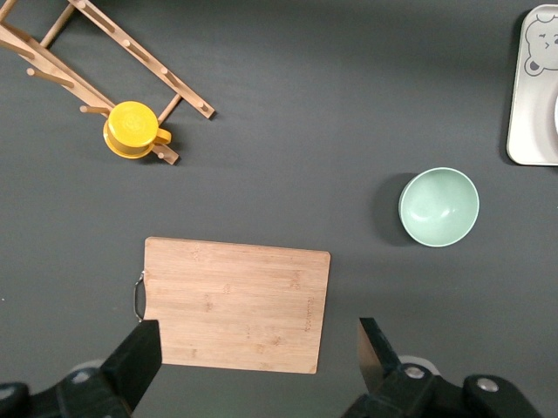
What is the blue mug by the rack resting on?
The mug is yellow, not blue, and it is resting on the wooden rack.
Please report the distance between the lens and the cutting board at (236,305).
61.9 cm
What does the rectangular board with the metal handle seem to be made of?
The board seems to be made of light wood or bamboo.
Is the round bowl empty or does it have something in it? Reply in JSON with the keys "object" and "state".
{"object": "bowl", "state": "empty"}
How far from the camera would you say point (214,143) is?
58.8 cm
